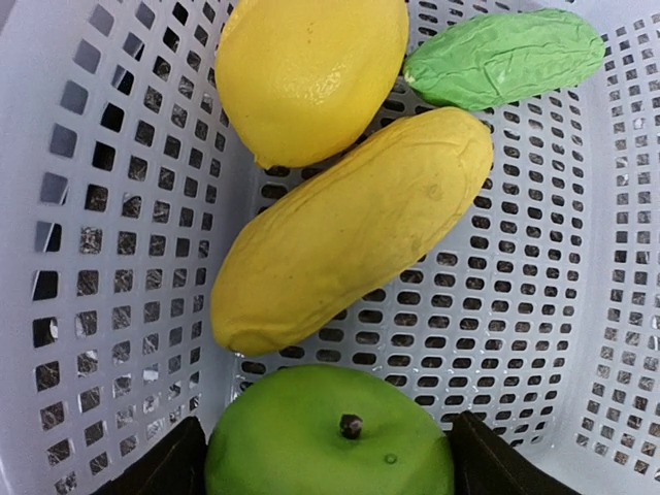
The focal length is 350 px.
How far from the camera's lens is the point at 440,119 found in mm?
111

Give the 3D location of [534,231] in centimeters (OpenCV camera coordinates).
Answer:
(10.8, -0.9, 15.7)

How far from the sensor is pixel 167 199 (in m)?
0.107

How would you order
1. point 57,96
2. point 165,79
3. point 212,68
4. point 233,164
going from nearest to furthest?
point 57,96 < point 165,79 < point 212,68 < point 233,164

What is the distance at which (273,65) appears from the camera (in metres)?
0.098

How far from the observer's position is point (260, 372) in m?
0.147

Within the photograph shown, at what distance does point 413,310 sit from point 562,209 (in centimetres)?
9.9

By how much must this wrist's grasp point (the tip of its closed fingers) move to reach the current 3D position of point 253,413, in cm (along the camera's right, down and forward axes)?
(-1.9, -1.3, -1.2)

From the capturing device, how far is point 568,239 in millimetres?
156

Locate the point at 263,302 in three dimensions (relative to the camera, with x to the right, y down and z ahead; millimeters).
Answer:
(-17, 16, 104)

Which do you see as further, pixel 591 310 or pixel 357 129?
pixel 591 310

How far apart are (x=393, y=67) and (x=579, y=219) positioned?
13.3cm

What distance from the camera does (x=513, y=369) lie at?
0.154 m

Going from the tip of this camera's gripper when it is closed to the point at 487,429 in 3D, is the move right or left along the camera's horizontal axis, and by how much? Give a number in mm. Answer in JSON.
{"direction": "right", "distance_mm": 41}

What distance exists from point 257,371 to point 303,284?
0.065 metres

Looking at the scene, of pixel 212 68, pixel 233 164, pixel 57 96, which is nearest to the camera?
pixel 57 96

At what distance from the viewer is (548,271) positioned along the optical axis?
0.160m

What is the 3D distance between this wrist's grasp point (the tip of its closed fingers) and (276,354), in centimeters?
5.7

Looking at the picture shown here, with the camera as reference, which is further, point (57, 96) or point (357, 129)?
point (357, 129)

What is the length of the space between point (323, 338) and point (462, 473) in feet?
0.271

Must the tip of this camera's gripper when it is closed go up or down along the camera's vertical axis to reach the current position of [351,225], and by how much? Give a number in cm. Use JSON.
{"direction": "up", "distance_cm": 6.1}

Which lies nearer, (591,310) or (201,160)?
(201,160)

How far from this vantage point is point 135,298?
0.098 m

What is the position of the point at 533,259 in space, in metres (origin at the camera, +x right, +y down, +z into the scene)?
(0.106, 0.005, 0.155)

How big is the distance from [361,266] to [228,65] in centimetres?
7.6

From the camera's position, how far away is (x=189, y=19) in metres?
0.096

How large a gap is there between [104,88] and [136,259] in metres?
0.051
